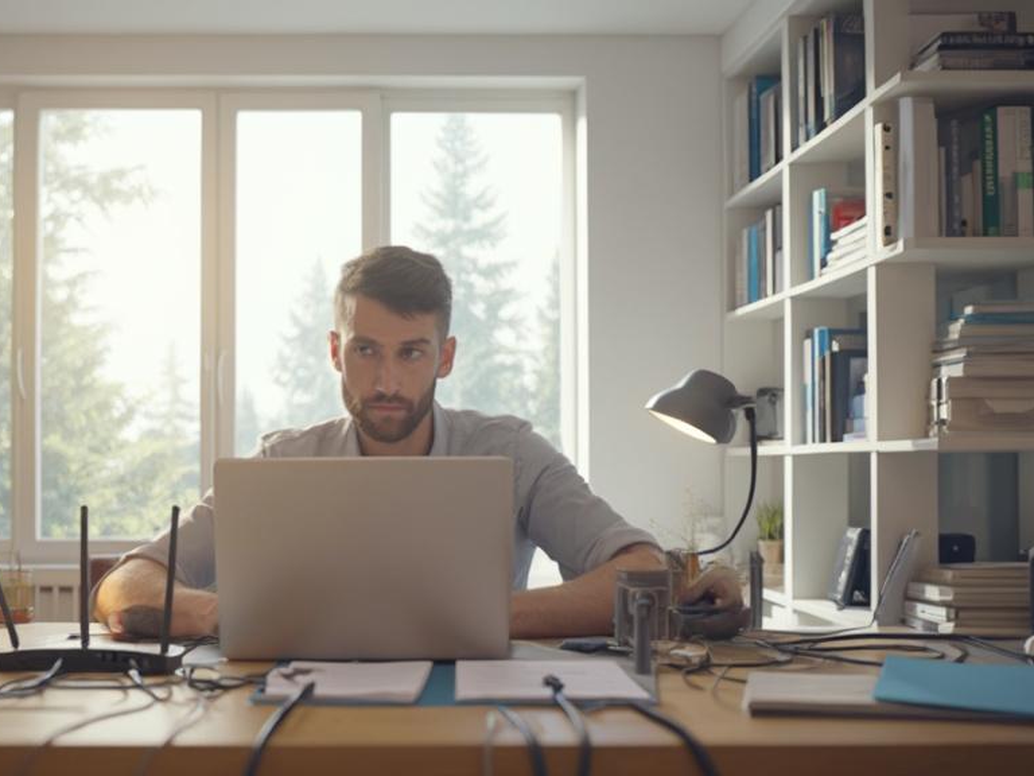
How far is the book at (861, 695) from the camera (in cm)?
133.6
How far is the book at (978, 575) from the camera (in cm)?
306.8
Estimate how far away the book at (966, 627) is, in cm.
303.7
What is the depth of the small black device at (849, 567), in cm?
360.2
